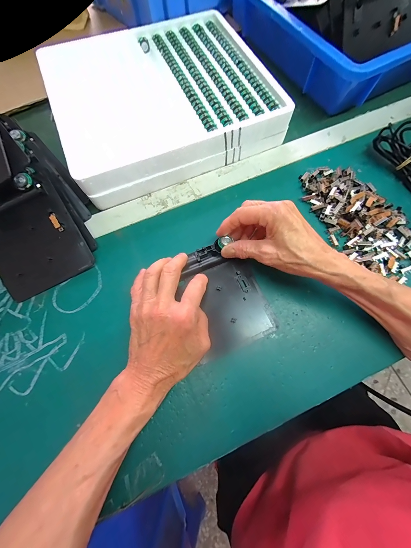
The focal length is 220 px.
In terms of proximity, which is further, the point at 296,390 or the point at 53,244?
the point at 53,244

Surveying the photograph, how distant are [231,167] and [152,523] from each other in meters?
0.543

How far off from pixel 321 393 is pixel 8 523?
279 millimetres

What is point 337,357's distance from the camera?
0.815ft

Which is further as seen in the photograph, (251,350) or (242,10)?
(242,10)

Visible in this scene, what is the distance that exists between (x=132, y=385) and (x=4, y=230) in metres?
0.247

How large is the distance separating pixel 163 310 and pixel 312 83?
0.456 metres

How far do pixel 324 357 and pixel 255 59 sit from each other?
446 mm

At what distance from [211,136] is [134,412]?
330 millimetres

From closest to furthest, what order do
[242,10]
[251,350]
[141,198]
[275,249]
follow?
[275,249] < [251,350] < [141,198] < [242,10]

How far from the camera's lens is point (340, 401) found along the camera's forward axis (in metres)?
0.384

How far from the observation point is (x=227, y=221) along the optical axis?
0.825ft

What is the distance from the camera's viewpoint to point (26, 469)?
42.6 cm

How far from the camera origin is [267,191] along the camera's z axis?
1.065 ft

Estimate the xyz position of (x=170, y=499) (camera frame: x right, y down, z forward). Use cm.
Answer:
(-6.6, 42.5, 40.9)

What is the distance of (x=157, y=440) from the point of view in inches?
8.91

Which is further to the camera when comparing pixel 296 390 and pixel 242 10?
pixel 242 10

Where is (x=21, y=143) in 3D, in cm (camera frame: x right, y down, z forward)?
(-24.4, -17.4, 28.9)

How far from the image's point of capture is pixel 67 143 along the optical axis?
28.7cm

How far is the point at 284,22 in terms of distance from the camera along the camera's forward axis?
0.363 metres

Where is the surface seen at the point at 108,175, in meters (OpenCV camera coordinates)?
(-0.124, -0.126, 0.279)

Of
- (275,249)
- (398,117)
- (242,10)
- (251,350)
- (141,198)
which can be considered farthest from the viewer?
(242,10)

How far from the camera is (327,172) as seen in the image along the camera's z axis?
325 mm
